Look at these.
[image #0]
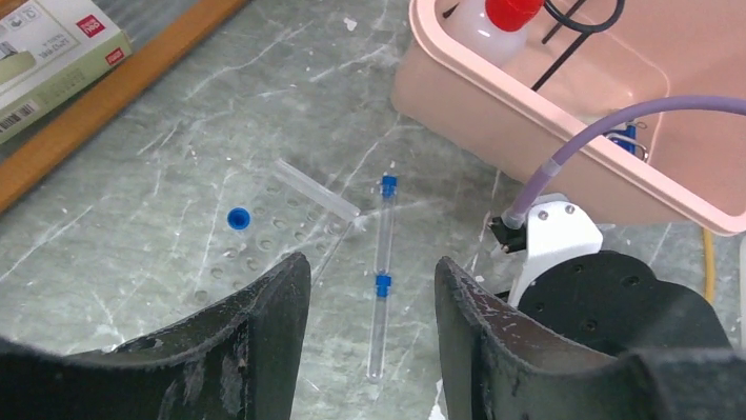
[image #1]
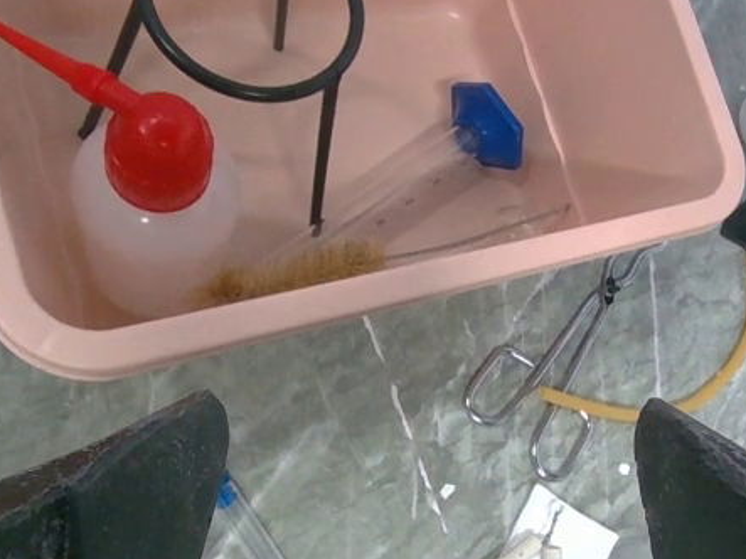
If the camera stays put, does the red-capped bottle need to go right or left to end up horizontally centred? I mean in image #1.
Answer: right
